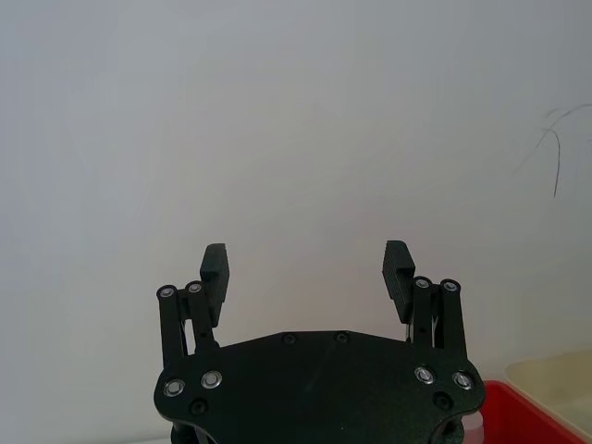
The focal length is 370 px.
**Question:** Is the separation between the surface at x=191, y=141 and the camera under 21 cm?
**Answer:** nope

**Question:** Is the surface at x=511, y=212 nearer to the point the photo was taken from than the surface at x=367, y=40?
**Answer:** nope

**Question:** Give me the range from the camera to the surface at x=143, y=382.
**Answer:** 49.7 cm

**Question:** Quick check: how far is the surface at x=367, y=40 from the surface at x=122, y=67?
**Answer:** 31.0 cm

**Question:** How far is the surface at x=126, y=244 from me, looking through this camera?
**Answer:** 49.4 cm

**Question:** I need the actual distance from the surface at x=143, y=382 to the surface at x=191, y=141, not the on-screen one.
**Answer:** 33.5 cm

